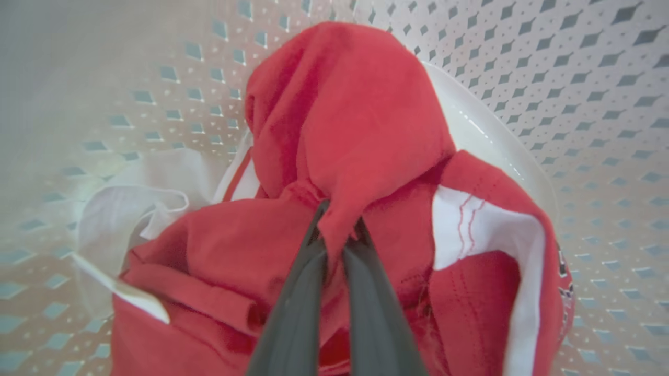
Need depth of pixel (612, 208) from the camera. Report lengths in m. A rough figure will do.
0.13 m
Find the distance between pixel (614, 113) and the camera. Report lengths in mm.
118 mm
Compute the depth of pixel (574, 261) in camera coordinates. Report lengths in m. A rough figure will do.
0.14 m
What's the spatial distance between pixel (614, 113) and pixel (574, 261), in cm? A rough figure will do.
8 cm
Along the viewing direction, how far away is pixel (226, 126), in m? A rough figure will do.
0.15 m
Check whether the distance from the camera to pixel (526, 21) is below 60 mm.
nope
